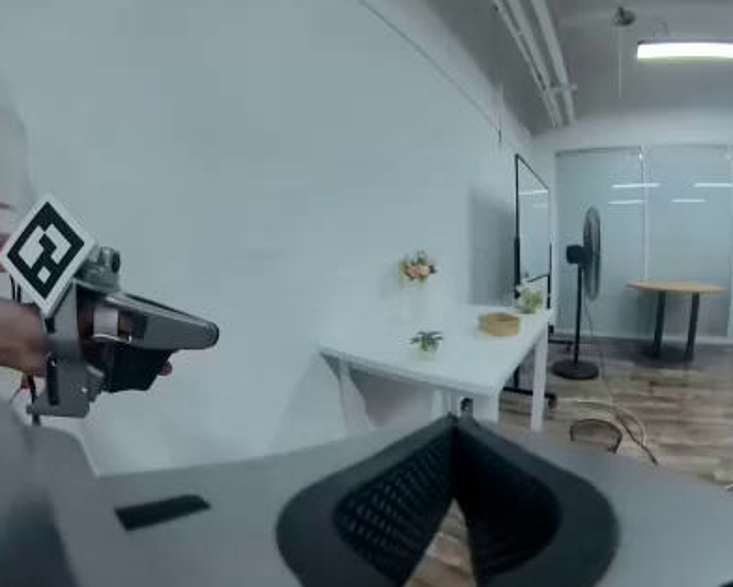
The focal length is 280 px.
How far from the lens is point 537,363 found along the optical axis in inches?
46.44

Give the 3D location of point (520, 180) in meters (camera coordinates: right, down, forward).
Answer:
(1.001, -0.782, 1.608)

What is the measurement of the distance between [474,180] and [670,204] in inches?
102.10

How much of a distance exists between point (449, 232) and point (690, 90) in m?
3.696

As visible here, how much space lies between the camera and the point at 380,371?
2.616 ft

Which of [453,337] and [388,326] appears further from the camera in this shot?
[388,326]

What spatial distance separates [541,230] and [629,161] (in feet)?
5.815

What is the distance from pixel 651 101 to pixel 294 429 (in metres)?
4.466

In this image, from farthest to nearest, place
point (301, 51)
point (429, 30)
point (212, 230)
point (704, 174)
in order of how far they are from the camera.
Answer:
1. point (704, 174)
2. point (429, 30)
3. point (301, 51)
4. point (212, 230)

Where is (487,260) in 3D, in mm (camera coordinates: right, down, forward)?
(882, -245, 1943)

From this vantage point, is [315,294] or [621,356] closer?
[315,294]

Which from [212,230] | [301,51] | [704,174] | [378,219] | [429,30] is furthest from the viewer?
[704,174]

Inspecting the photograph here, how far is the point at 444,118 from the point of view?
1436 mm

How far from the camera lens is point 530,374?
2058 mm

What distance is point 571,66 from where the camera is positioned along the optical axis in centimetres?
234.7

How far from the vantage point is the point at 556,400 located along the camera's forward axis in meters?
1.518

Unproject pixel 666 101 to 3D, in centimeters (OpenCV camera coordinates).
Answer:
(327.1, -233.0, 159.6)

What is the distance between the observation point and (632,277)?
2.271 m

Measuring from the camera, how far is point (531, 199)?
6.013ft

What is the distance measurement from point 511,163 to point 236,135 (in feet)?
8.131

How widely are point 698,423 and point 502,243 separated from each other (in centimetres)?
199.5

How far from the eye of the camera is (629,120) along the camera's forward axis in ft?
6.558

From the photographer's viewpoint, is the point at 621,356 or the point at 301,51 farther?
the point at 621,356
